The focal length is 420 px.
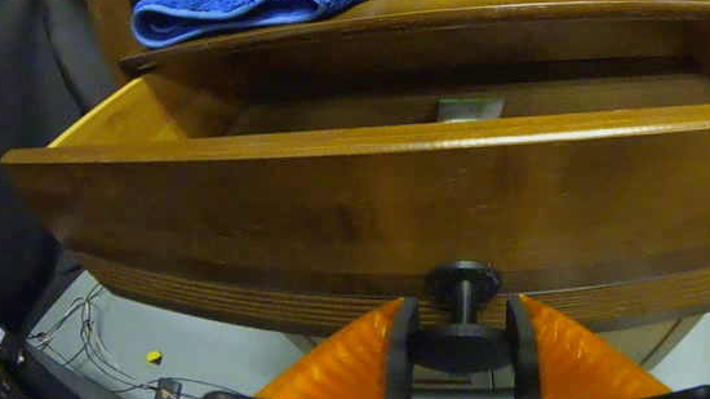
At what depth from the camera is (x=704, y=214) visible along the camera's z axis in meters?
0.11

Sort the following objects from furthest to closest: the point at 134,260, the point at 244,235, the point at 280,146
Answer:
the point at 134,260 > the point at 244,235 > the point at 280,146

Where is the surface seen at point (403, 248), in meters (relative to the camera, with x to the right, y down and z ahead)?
(0.016, 0.020, 0.148)

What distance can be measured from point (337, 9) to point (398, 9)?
1.50 inches

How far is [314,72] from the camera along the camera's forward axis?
0.43 m

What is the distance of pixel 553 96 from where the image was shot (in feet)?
1.00

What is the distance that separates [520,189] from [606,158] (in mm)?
28

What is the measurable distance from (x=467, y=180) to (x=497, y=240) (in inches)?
1.19

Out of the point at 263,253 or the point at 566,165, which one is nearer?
the point at 566,165

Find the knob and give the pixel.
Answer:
(462,314)

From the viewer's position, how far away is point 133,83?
28.5 centimetres

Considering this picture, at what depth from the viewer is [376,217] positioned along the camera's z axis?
0.14 metres

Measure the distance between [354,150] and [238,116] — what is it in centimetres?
32.5

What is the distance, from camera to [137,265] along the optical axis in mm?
212

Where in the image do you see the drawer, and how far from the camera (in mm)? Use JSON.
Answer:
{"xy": [480, 194], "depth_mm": 124}

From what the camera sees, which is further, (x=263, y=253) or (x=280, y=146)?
(x=263, y=253)

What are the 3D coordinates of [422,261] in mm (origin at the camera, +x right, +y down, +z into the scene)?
(23, 26, 150)

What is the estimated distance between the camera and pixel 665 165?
0.333 ft

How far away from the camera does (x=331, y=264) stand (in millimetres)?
163
